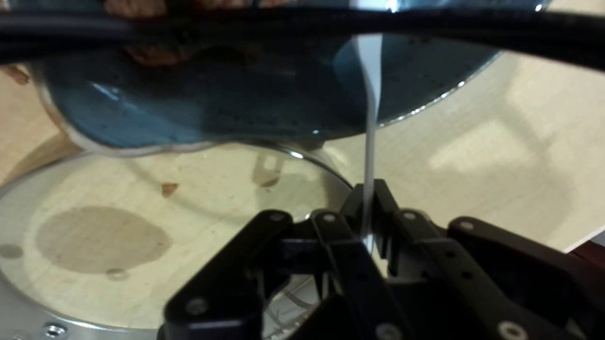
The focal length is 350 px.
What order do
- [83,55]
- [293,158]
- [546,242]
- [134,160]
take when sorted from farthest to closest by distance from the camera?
[546,242] → [293,158] → [134,160] → [83,55]

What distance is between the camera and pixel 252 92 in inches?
5.10

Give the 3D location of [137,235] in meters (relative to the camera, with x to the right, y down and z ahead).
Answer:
(-0.094, 0.037, 0.198)

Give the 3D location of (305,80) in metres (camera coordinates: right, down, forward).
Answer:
(0.001, -0.035, 0.137)

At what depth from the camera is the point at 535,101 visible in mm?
210

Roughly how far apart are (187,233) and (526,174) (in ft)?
0.79

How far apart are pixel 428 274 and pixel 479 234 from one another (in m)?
0.03

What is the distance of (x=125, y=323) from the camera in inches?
9.77

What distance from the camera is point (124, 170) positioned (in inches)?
6.65

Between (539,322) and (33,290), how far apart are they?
24.8 centimetres

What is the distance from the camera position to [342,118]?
13.6 centimetres

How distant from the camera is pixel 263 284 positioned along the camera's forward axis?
95 millimetres

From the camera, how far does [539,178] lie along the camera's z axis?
0.27 metres

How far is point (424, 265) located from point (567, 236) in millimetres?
334

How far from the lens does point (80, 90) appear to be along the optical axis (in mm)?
95

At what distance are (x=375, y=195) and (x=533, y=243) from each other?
0.06 meters

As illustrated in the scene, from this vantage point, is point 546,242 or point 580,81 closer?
point 580,81

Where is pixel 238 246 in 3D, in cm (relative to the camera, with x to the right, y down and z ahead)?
(-2.0, 2.4, 11.0)

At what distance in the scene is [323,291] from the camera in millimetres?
119

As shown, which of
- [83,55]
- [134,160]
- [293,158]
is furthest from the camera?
[293,158]

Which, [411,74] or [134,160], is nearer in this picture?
[411,74]

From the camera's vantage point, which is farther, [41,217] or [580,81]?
[580,81]

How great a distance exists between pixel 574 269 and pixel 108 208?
0.20 meters
